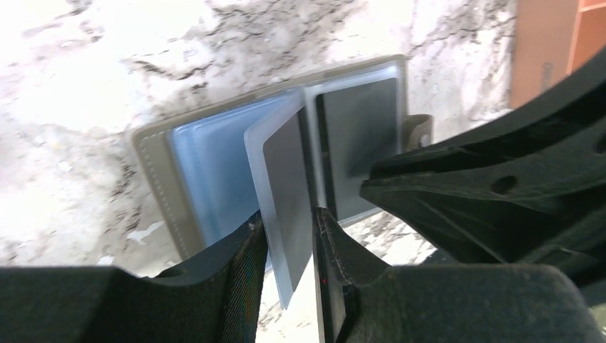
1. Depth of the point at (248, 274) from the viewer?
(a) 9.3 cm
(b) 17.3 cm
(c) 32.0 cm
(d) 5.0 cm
(a)
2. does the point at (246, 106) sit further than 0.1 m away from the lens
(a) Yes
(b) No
(a)
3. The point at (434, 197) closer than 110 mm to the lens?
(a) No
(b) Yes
(a)
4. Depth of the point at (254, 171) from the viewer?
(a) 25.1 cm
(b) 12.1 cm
(b)
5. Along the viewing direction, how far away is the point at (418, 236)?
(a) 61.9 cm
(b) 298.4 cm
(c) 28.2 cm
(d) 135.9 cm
(c)
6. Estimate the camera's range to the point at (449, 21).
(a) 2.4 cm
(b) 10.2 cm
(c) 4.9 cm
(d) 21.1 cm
(d)
